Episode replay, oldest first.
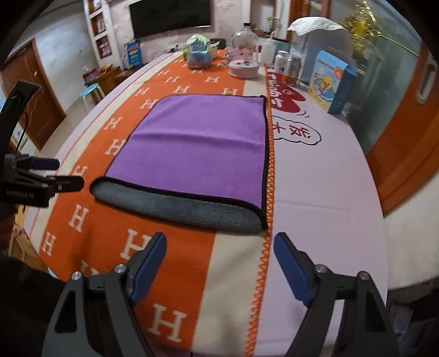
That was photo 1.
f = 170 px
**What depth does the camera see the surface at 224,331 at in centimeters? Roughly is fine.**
Around 15 centimetres

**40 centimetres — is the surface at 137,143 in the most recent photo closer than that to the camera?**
Yes

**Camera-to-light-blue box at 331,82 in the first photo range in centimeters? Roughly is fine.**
Around 33 centimetres

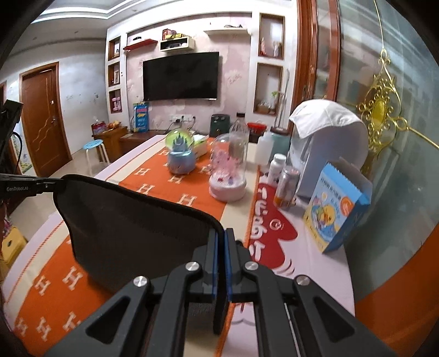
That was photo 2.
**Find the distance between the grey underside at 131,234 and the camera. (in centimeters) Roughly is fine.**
Around 15 centimetres

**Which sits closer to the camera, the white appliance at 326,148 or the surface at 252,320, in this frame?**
The surface at 252,320

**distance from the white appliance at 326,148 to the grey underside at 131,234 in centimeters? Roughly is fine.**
Around 46 centimetres

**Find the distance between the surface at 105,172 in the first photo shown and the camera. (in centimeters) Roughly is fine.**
Around 27 centimetres

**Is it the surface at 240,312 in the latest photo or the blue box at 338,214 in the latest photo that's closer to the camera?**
The surface at 240,312 in the latest photo

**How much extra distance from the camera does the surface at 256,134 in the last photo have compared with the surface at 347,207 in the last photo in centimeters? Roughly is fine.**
Around 141 centimetres

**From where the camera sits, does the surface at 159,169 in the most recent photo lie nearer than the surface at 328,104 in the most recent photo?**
No

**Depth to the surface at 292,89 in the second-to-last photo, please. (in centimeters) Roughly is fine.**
Around 46 centimetres

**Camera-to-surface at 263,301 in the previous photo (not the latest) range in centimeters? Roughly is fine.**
Around 17 centimetres

